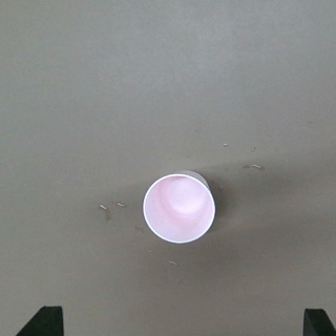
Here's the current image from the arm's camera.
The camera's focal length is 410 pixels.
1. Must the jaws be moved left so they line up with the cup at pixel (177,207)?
Yes
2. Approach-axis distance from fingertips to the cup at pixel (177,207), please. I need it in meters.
About 0.345 meters along the axis.
